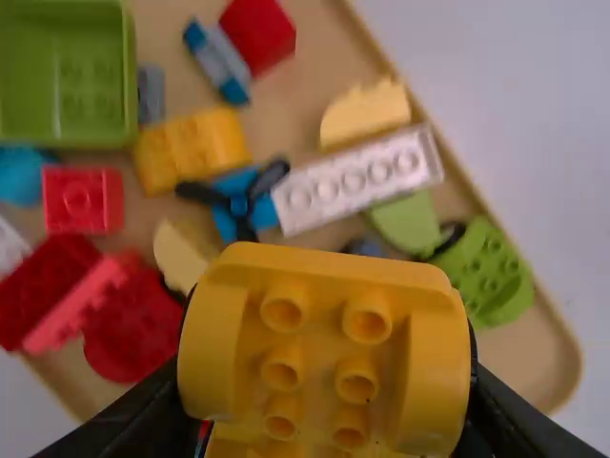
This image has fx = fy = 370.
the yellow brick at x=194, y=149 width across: 1.3 inches
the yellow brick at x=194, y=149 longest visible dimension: 2.4 inches
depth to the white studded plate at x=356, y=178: 8.1 inches
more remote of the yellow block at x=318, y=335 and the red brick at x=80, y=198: The red brick
